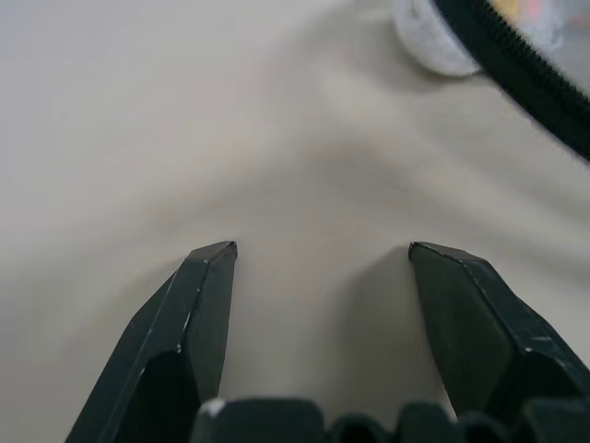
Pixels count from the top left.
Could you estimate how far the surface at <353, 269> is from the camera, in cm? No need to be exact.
~11 cm.
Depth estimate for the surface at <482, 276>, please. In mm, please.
~72 mm.
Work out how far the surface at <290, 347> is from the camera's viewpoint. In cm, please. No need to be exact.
~10 cm.
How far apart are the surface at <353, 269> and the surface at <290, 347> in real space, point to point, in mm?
~29 mm.
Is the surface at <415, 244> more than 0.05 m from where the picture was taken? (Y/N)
Y.
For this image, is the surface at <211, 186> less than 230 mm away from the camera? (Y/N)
Y.
